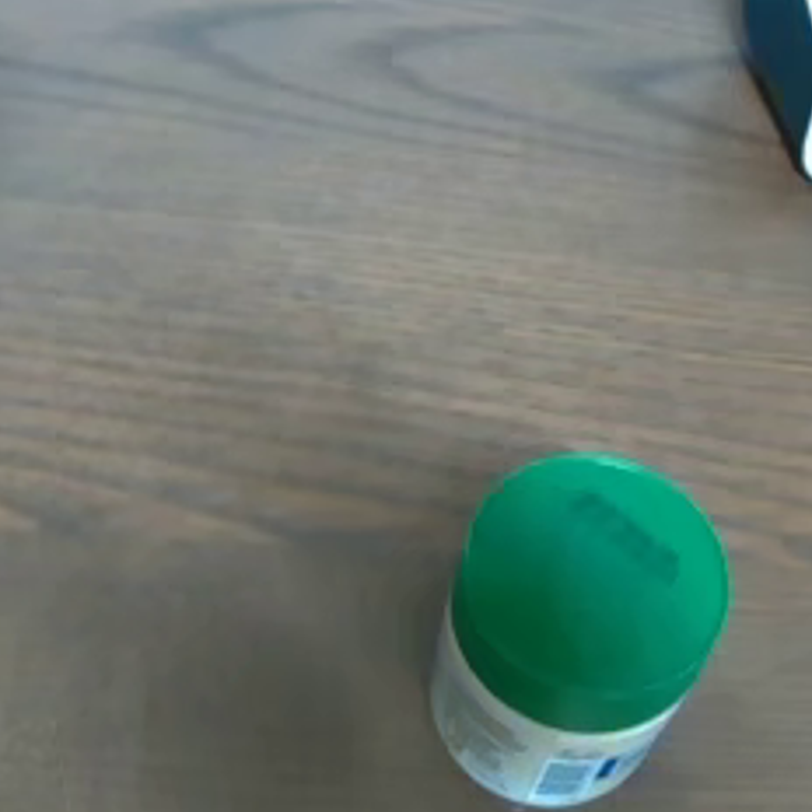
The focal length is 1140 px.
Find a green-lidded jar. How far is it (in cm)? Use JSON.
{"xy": [586, 614], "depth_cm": 26.6}
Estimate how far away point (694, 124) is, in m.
0.509
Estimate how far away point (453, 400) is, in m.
0.402
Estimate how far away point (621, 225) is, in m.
0.465
